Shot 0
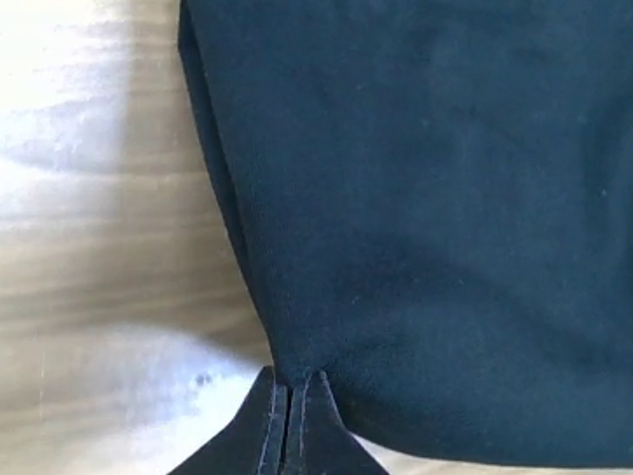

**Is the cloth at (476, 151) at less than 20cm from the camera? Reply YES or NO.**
NO

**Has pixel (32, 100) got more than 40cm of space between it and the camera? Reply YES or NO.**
NO

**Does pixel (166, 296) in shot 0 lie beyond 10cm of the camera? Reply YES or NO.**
YES

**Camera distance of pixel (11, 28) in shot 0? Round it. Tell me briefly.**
20cm.

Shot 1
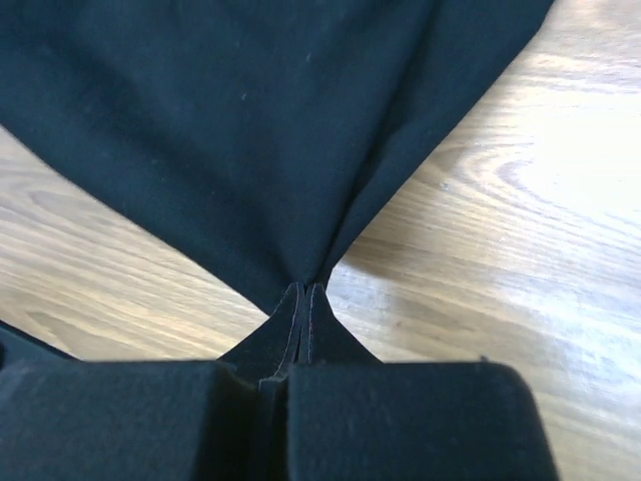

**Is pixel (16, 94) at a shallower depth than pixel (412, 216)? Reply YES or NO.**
NO

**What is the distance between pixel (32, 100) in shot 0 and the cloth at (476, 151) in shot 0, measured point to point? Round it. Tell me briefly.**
Around 15cm.

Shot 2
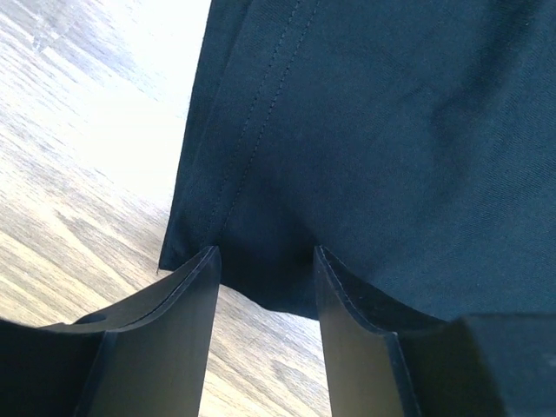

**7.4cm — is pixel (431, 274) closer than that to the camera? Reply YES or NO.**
NO

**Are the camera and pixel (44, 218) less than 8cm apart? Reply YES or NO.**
NO

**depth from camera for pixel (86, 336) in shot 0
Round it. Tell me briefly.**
Looks like 21cm.

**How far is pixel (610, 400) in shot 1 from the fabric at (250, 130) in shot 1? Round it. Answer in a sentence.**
I'd say 21cm.

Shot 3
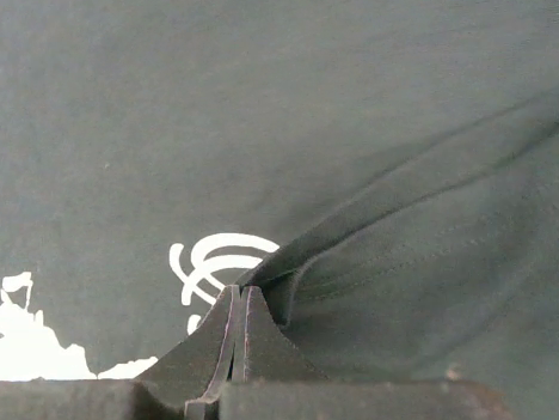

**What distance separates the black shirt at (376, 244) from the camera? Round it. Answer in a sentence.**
The black shirt at (376, 244) sits about 17cm away.

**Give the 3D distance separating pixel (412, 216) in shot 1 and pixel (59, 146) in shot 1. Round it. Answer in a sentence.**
My estimate is 25cm.

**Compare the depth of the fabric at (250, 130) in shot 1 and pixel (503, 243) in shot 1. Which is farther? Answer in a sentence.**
I'd go with the fabric at (250, 130) in shot 1.

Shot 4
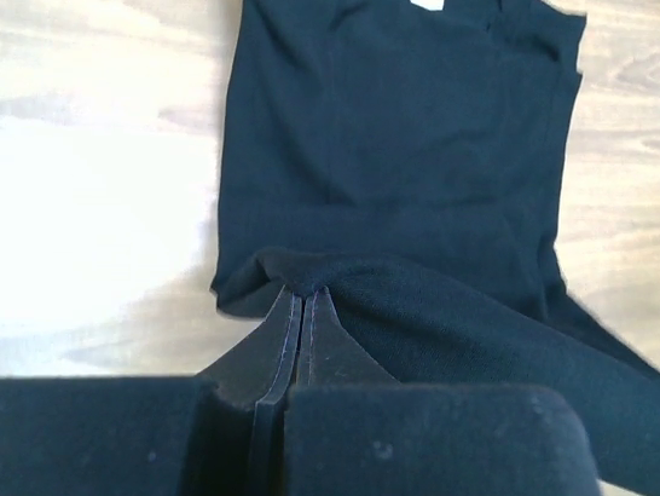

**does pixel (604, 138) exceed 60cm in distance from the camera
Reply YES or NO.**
NO

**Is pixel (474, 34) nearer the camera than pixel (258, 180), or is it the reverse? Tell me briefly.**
pixel (258, 180)

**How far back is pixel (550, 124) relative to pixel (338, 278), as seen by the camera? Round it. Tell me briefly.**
Around 22cm deeper.

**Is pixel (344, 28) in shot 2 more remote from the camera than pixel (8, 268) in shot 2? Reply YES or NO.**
NO

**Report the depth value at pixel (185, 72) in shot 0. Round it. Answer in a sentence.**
I'd say 22cm.

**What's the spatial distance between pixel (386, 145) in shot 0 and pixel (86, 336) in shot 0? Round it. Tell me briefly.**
Roughly 12cm.

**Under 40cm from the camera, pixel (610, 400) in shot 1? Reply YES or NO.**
YES

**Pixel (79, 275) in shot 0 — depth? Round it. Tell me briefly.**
20cm, roughly.

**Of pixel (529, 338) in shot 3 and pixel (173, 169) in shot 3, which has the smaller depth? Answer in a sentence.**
It looks like pixel (529, 338) in shot 3 is nearer.

